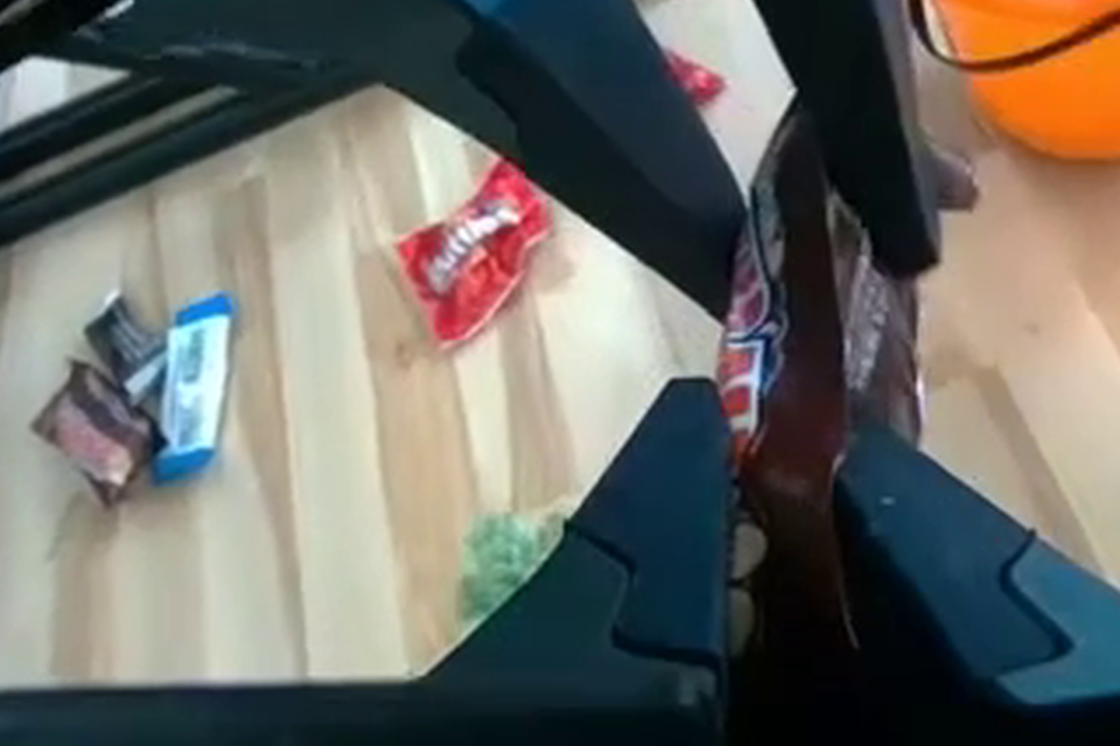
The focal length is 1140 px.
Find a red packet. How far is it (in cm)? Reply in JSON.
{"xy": [463, 257], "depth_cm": 53.3}
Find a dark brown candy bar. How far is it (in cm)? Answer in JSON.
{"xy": [99, 429], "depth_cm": 53.7}
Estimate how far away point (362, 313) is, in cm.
55.8
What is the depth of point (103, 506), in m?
0.521
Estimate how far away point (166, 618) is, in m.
0.499
